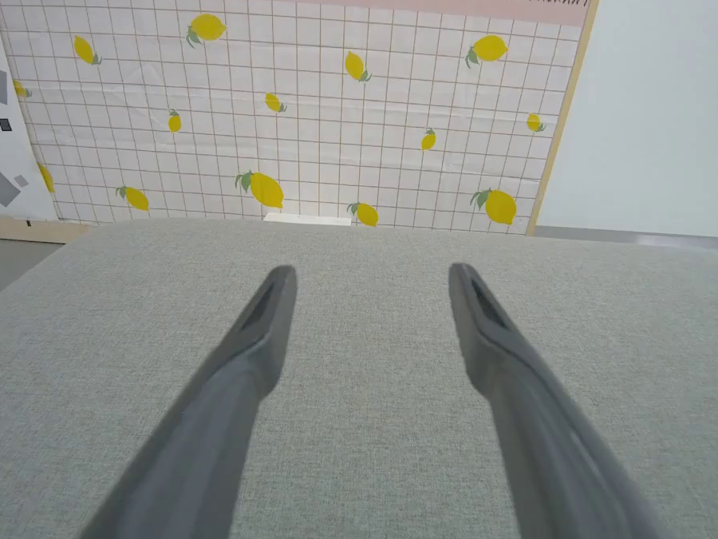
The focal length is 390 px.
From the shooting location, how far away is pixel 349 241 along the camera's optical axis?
0.428 m

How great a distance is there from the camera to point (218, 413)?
0.067m

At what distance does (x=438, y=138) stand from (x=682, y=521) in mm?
808

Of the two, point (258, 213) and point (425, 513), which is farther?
point (258, 213)

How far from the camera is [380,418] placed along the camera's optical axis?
0.232 metres

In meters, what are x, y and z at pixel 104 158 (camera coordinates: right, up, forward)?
(-0.617, 0.269, 0.914)

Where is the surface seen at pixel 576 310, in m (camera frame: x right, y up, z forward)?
(0.184, -0.034, 0.330)

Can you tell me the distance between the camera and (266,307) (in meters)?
0.089

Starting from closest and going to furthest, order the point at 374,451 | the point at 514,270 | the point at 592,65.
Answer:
the point at 374,451, the point at 514,270, the point at 592,65

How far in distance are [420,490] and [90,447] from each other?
179mm

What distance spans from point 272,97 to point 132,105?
0.319m

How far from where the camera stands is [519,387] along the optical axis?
0.071 meters

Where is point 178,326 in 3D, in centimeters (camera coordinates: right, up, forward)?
(-13.6, -4.3, 29.3)

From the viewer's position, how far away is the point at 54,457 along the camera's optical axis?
20.7cm

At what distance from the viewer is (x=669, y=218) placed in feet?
3.831

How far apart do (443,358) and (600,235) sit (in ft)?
3.802

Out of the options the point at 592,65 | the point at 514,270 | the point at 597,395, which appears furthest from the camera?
the point at 592,65

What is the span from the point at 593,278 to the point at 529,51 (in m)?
0.623

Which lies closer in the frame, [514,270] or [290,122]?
[514,270]

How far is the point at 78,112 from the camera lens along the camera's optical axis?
85.4cm

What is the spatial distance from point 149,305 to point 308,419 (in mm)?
174

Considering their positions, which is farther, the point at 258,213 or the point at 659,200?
the point at 659,200

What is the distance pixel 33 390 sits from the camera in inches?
9.56
